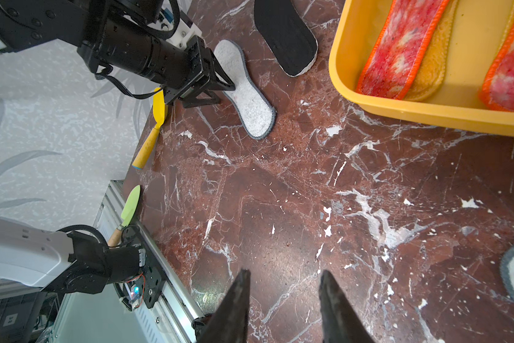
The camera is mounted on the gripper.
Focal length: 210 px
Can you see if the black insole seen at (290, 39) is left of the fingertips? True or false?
False
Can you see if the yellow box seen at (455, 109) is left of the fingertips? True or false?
False
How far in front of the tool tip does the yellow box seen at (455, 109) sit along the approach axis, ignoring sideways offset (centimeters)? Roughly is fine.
9
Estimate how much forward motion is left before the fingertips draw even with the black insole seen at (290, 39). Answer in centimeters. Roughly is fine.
33
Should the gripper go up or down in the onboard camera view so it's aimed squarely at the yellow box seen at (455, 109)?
up
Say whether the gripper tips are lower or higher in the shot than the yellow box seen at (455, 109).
Lower
